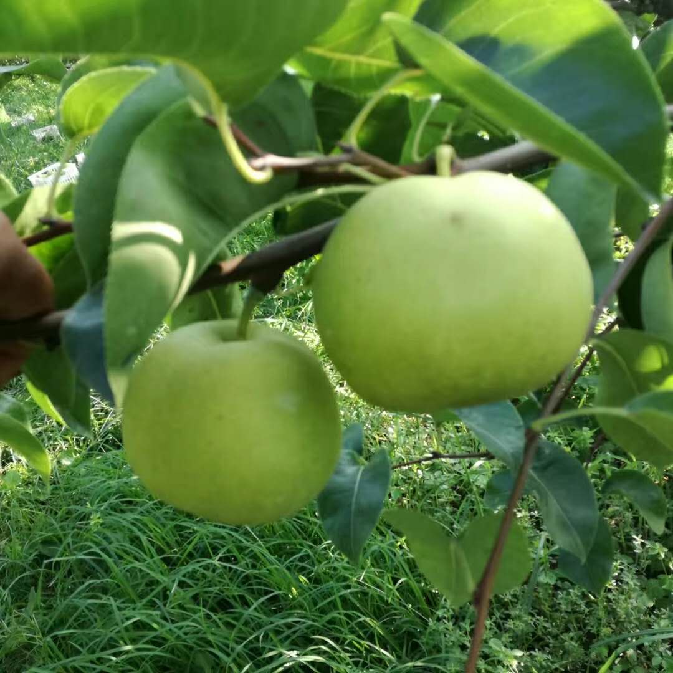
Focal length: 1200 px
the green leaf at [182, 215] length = 99 mm
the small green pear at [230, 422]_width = 64 mm
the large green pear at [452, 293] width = 77 mm
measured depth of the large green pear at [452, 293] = 328 mm
